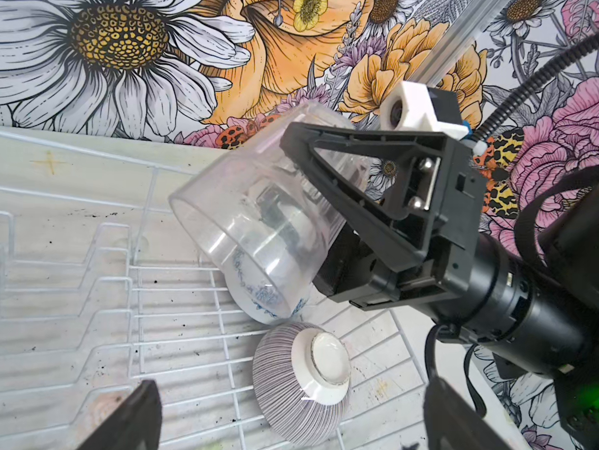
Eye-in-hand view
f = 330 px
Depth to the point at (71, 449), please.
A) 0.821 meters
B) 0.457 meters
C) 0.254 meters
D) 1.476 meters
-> C)
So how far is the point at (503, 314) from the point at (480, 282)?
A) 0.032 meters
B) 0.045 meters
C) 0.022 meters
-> C)
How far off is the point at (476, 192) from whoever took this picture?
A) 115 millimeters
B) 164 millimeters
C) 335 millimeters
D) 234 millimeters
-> B)
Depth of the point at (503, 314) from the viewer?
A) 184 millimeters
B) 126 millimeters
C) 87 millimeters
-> A)
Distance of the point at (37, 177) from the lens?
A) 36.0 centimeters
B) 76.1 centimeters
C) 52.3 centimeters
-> A)
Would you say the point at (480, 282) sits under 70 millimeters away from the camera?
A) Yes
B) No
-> B)
